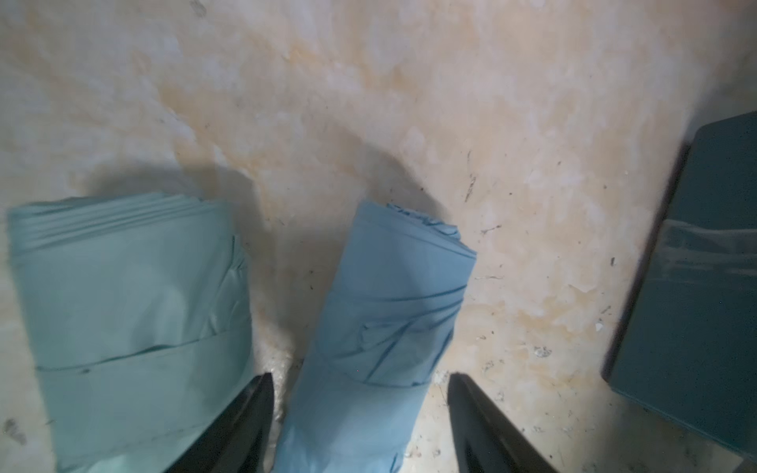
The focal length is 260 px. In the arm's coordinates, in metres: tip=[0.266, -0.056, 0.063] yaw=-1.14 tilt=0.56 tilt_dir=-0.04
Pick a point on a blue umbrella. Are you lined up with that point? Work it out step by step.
Blue umbrella: pixel (388, 303)
Spot straight below the gripper: (362, 380)
Gap right in the image ≈ 0.009 m
Gap up in the image ≈ 0.028 m
Image right, in the arm's axes = (cos(yaw), sin(yaw)) = (cos(-1.14), sin(-1.14)) = (0.418, -0.909)
Image up, in the arm's axes = (-sin(yaw), cos(yaw)) = (0.909, 0.418)
Move = gap right × image right + gap up × image up = 0.009 × (0.418, -0.909) + 0.028 × (0.909, 0.418) = (0.029, 0.004) m
New position = tip + move = (0.266, -0.056) + (0.029, 0.004) = (0.295, -0.052) m
Length of the move = √(0.029² + 0.004²) = 0.029 m
Lined up (within 0.02 m)? 0.029 ≥ 0.02, so no
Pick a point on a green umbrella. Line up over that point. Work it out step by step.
Green umbrella: pixel (131, 307)
Spot straight below the gripper: (362, 380)
Gap right in the image ≈ -0.082 m
Gap up in the image ≈ 0.028 m
Image right, in the arm's axes = (cos(yaw), sin(yaw)) = (cos(-1.14), sin(-1.14)) = (0.418, -0.909)
Image up, in the arm's axes = (-sin(yaw), cos(yaw)) = (0.909, 0.418)
Move = gap right × image right + gap up × image up = -0.082 × (0.418, -0.909) + 0.028 × (0.909, 0.418) = (-0.009, 0.086) m
New position = tip + move = (0.266, -0.056) + (-0.009, 0.086) = (0.257, 0.030) m
Length of the move = √((-0.009)² + 0.086²) = 0.086 m
Already lined up (within 0.02 m)? 0.086 ≥ 0.02, so no
